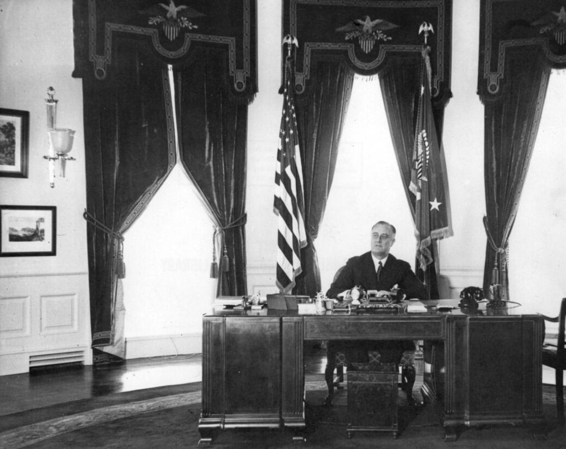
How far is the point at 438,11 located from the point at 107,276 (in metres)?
4.67

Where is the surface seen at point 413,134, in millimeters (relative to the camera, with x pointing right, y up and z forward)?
(1493, 1029, 5914)

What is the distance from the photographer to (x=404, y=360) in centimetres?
402

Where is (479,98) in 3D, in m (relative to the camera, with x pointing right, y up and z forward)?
(2.22, 1.43, 5.82)

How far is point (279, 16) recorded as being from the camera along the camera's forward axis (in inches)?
231

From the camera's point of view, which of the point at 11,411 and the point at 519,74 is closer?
the point at 11,411

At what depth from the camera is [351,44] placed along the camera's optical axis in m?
5.84

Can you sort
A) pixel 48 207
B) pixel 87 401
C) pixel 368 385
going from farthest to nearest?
1. pixel 48 207
2. pixel 87 401
3. pixel 368 385

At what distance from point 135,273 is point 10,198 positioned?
1.46m

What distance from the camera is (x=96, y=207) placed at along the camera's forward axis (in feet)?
17.6

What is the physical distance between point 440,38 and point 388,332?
388cm

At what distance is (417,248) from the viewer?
18.3ft

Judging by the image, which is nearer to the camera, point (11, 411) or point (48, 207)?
point (11, 411)

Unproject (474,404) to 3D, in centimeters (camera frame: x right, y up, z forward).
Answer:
(128, -120, 343)

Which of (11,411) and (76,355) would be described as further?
(76,355)

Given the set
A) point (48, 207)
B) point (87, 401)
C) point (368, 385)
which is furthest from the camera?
point (48, 207)

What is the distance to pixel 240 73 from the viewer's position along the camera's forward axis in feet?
18.8

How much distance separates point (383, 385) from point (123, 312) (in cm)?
324

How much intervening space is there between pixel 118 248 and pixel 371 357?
295 cm

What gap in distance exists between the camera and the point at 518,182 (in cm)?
566

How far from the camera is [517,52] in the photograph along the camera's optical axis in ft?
18.5

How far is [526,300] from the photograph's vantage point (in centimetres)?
577

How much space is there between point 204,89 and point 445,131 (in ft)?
9.19
